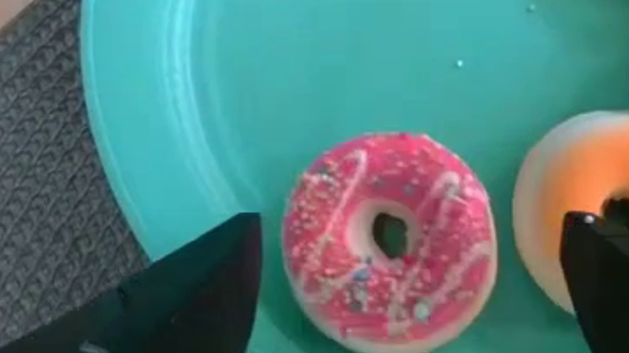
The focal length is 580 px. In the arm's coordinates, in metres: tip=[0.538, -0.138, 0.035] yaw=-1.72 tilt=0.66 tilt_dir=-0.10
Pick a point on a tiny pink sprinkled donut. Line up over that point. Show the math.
Tiny pink sprinkled donut: at (390, 241)
Going straight down, the gripper lands at: (423, 250)
Offset right in the picture ≈ -0.007 m
Offset up in the picture ≈ 0.003 m
Picture right, in the arm's axes = (cos(yaw), sin(yaw)) = (cos(-1.72), sin(-1.72)) = (-0.149, -0.989)
Picture up, in the arm's axes = (-sin(yaw), cos(yaw)) = (0.989, -0.149)
Move = offset right · picture right + offset up · picture up = -0.007 · (-0.149, -0.989) + 0.003 · (0.989, -0.149) = (0.004, 0.006) m
Target = tip + move = (0.538, -0.138) + (0.004, 0.006) = (0.542, -0.132) m
Distance to move = √(0.004² + 0.006²) = 0.007 m
Lined up before moving (within 0.02 m)? 0.007 < 0.02, so yes
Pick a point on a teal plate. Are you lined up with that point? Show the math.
Teal plate: at (218, 44)
Going straight down, the gripper lands at: (423, 250)
Offset right in the picture ≈ -0.052 m
Offset up in the picture ≈ 0.056 m
Picture right, in the arm's axes = (cos(yaw), sin(yaw)) = (cos(-1.72), sin(-1.72)) = (-0.149, -0.989)
Picture up, in the arm's axes = (-sin(yaw), cos(yaw)) = (0.989, -0.149)
Move = offset right · picture right + offset up · picture up = -0.052 · (-0.149, -0.989) + 0.056 · (0.989, -0.149) = (0.063, 0.043) m
Target = tip + move = (0.538, -0.138) + (0.063, 0.043) = (0.601, -0.095) m
Distance to move = √(0.063² + 0.043²) = 0.076 m
Lined up (within 0.02 m)? 0.076 ≥ 0.02, so no
